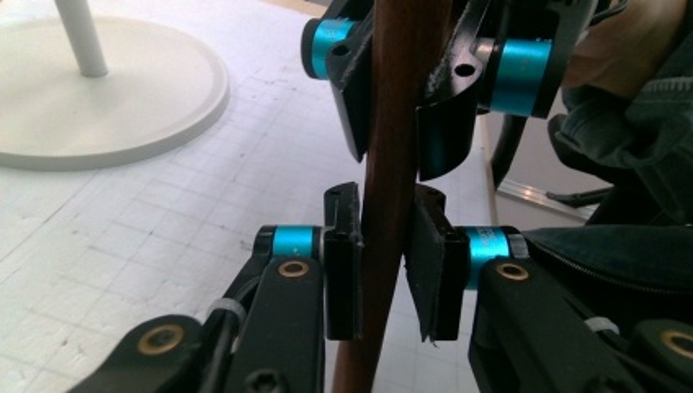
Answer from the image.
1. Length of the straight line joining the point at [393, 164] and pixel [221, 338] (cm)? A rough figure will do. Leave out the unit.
5
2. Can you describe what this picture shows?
Black gripper jaws with bright blue fittings are on either side of a dark brown rod above a white surface marked with a grid, with a round white base at the left and part of a person at the right.
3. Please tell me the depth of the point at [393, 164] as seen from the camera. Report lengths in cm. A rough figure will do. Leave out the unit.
8
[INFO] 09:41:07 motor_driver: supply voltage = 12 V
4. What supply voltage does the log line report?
12 V
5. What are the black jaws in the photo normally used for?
They are normally used for gripping and holding objects.
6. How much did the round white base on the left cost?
The photo can't show what it cost.
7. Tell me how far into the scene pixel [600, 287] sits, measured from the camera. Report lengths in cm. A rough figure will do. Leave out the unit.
31
